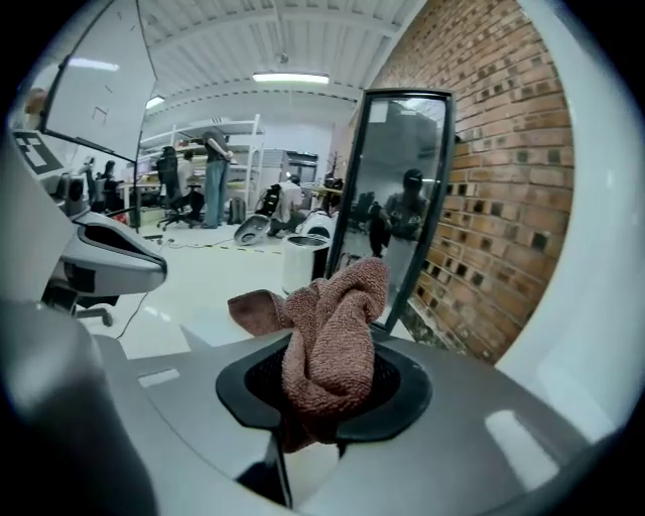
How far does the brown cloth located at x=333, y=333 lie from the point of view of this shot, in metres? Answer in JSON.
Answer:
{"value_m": 0.068}
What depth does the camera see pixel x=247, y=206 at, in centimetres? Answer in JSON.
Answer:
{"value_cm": 271.5}
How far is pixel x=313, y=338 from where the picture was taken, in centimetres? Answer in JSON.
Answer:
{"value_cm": 7.9}
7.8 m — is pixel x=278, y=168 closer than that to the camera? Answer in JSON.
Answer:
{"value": true}
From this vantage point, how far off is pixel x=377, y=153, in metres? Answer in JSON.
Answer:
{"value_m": 0.513}
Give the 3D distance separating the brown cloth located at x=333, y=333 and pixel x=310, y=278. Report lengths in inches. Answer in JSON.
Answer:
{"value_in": 29.8}
